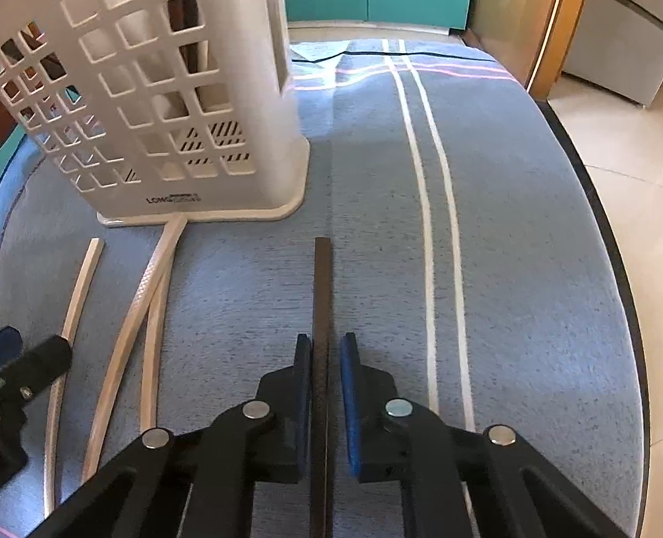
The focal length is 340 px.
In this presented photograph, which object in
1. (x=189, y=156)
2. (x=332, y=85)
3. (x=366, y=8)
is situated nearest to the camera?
(x=189, y=156)

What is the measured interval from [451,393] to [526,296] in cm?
5.4

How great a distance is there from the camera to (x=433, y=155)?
162 millimetres

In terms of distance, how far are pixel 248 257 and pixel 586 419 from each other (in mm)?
166

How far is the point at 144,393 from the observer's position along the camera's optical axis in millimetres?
121

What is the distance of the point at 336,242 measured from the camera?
149 mm

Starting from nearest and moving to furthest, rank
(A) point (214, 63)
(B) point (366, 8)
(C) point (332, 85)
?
(A) point (214, 63), (C) point (332, 85), (B) point (366, 8)

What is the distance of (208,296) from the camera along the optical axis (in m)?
0.144

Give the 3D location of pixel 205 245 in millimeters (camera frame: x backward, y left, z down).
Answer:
(-156, 62, -11)

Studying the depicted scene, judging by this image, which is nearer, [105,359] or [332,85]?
[105,359]

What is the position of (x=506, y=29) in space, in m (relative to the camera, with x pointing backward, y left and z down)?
(-0.751, -0.564, -0.761)

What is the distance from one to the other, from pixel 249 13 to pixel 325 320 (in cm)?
11.5

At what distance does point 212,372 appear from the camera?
0.127 meters

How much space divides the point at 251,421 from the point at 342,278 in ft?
0.256

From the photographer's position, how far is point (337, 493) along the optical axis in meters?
0.101

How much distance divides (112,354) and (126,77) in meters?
0.118

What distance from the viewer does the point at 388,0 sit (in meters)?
1.010

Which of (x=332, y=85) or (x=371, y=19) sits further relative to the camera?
(x=371, y=19)

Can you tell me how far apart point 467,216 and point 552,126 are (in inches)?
41.10

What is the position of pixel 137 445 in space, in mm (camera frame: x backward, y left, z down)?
(-61, 45, 42)

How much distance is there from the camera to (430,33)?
1.129 meters

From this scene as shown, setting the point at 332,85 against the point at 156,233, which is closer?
the point at 156,233

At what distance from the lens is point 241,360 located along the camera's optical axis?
5.08 inches
